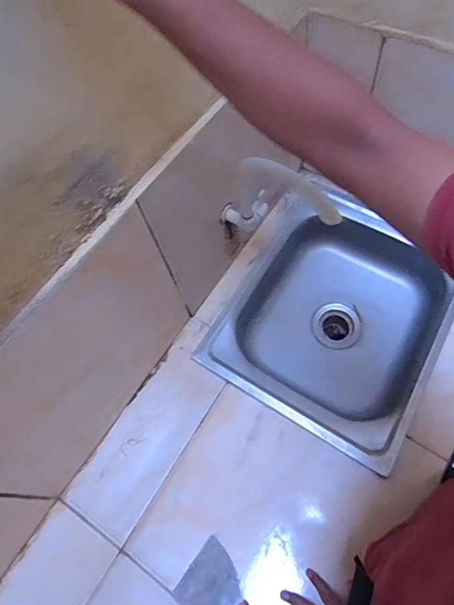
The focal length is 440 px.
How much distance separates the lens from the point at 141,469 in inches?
32.85

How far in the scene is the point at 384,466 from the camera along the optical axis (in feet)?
2.537

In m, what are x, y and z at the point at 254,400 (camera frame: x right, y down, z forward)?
(0.052, 0.178, 0.851)

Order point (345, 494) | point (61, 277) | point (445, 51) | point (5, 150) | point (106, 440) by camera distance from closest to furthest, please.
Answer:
1. point (5, 150)
2. point (61, 277)
3. point (445, 51)
4. point (345, 494)
5. point (106, 440)

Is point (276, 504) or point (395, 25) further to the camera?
point (276, 504)

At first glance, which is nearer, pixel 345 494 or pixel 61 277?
pixel 61 277

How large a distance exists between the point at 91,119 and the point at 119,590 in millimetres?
713

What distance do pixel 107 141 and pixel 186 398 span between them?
1.721ft

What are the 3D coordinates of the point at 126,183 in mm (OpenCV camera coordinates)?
(-129, -154, 565)

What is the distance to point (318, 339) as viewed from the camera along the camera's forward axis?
102.1 cm

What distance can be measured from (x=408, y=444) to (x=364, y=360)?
9.99 inches

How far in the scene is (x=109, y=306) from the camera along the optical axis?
851 mm

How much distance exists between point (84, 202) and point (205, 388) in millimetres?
471

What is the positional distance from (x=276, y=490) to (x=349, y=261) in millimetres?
526

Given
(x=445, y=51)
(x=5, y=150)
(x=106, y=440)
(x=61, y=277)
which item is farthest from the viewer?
(x=106, y=440)

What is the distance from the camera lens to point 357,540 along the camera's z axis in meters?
0.755

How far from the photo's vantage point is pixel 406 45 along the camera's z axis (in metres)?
0.672

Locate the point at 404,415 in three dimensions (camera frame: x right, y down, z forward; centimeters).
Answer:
(32.2, 20.2, 81.4)

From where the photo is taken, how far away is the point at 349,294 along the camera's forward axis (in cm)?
105.2

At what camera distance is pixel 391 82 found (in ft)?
2.456

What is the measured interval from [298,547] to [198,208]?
622mm

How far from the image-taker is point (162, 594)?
75.5 centimetres

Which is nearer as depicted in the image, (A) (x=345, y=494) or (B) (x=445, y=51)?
(B) (x=445, y=51)
